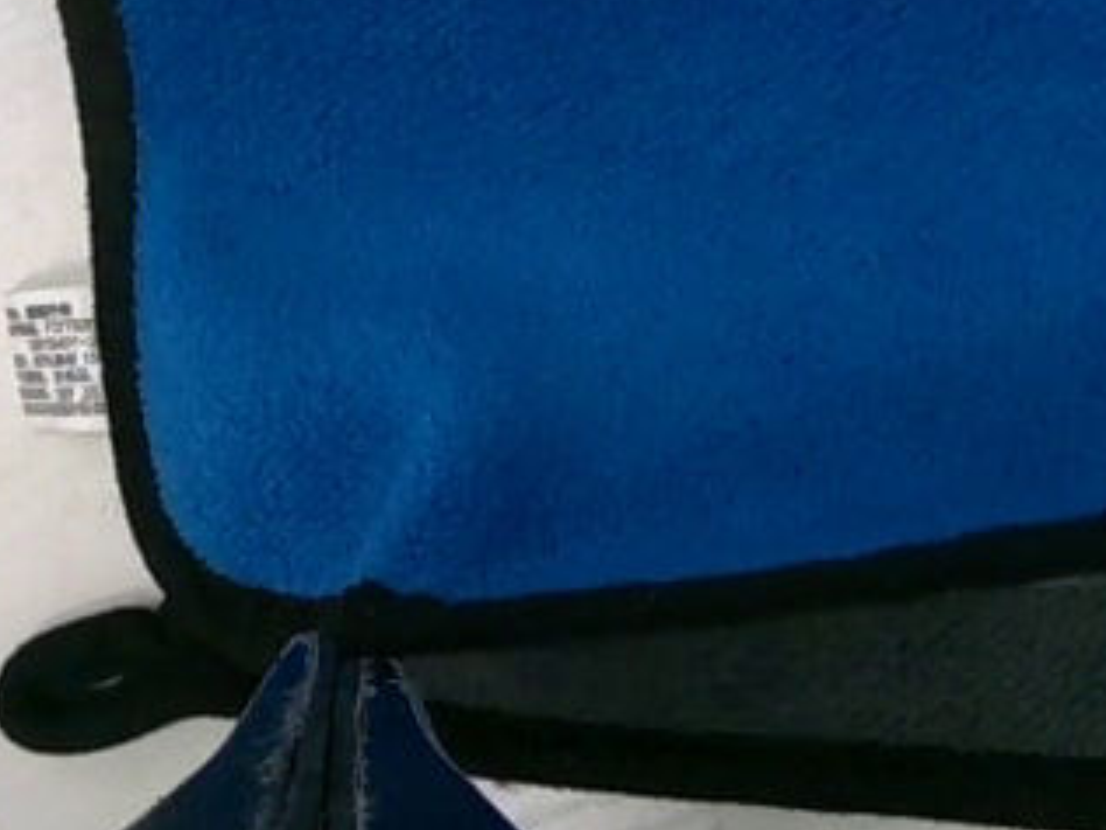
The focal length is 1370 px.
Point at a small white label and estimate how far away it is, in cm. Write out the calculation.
Position in the image: (47, 316)
Edge pixels: (45, 288), (65, 427)
Size in pixels = √((65 - 45)² + (427 - 288)²) = 140 px
Real size ≈ 2.0 cm
Distance = focal length × real size / size in pixels = 1370 × 2.0 / 140 = 19.6 cm
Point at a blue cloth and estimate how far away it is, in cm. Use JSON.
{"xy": [789, 71], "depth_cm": 15.3}
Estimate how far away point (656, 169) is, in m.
0.158
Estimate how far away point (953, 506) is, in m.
0.156
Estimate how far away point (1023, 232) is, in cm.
15.0
